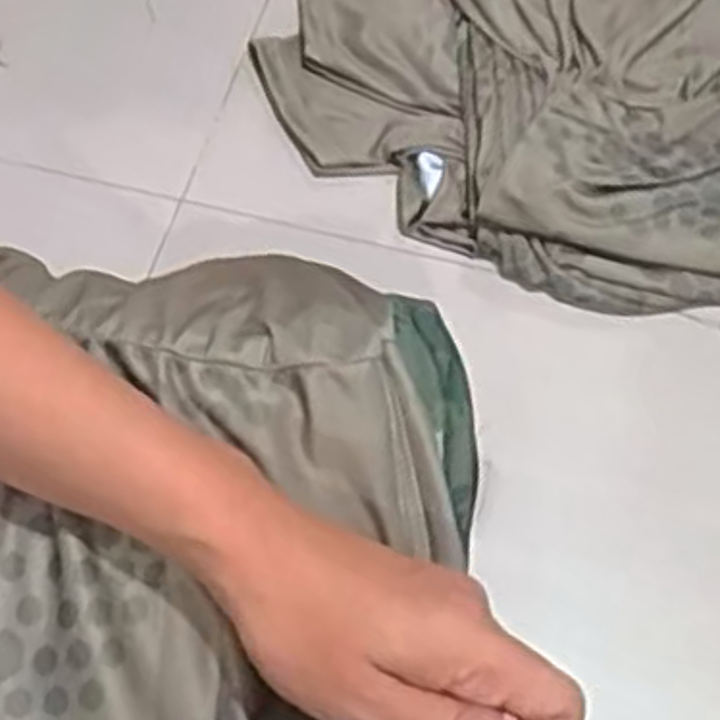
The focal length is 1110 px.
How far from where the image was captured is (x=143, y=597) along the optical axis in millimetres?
455

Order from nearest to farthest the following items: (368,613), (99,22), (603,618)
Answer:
(368,613) → (603,618) → (99,22)

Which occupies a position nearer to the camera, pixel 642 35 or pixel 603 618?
pixel 603 618

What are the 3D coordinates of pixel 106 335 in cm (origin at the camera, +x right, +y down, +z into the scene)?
(-11.2, -1.0, 48.7)

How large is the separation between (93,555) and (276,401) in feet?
0.32

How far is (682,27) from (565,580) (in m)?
0.41

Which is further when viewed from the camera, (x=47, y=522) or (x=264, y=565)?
(x=47, y=522)

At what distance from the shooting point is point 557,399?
70.6cm

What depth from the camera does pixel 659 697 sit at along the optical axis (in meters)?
0.63

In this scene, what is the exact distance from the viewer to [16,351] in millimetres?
420

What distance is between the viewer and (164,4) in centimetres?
85.5

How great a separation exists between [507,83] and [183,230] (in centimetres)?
25.1

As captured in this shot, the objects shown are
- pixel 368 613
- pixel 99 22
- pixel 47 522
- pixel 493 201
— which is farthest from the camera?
pixel 99 22

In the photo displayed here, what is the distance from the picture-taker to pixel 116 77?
815mm

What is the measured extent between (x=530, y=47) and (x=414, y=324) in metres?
0.33

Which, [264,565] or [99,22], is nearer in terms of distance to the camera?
[264,565]

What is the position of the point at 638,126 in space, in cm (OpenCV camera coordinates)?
(18.8, -16.0, 76.5)

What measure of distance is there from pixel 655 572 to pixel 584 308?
0.539ft

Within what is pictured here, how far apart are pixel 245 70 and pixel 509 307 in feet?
0.88

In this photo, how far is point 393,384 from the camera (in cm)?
48.3

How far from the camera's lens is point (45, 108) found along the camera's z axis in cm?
79.2

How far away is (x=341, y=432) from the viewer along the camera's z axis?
1.566 feet

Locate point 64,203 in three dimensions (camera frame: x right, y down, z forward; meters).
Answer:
(-0.208, -0.109, 0.757)
